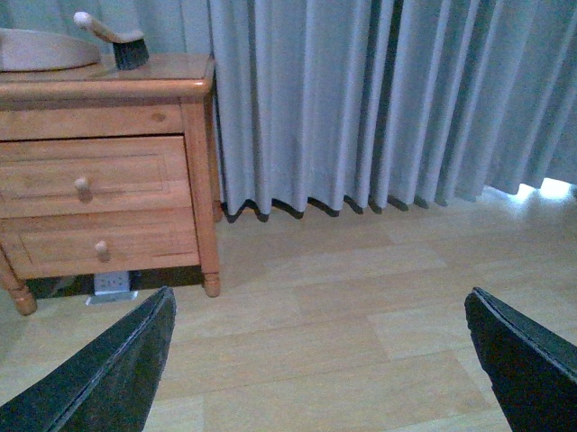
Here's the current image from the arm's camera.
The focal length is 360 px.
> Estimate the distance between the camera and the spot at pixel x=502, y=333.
Around 8.5 centimetres.
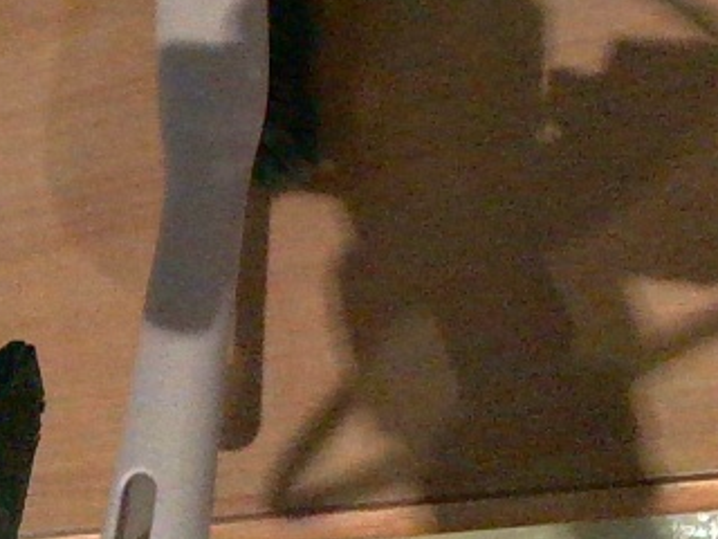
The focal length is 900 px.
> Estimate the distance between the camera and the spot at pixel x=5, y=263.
Around 34.3 centimetres.
